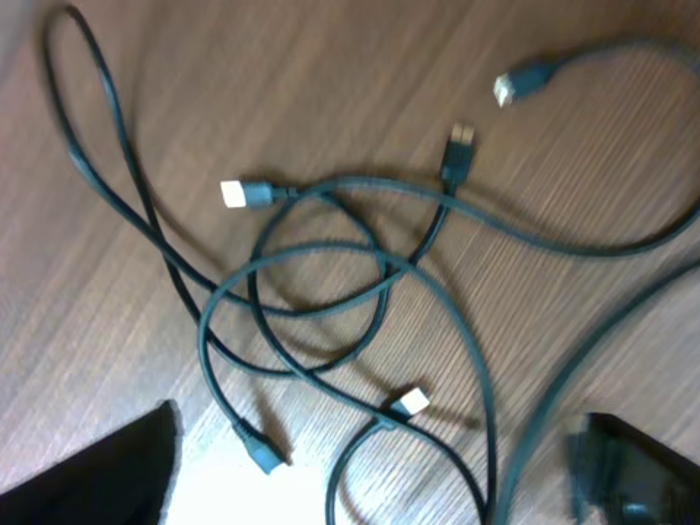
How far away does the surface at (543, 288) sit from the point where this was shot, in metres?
0.254 metres
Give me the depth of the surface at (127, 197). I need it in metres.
0.323 metres
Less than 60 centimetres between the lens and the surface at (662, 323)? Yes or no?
Yes
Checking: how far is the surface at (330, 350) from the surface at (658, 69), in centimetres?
23.8 centimetres
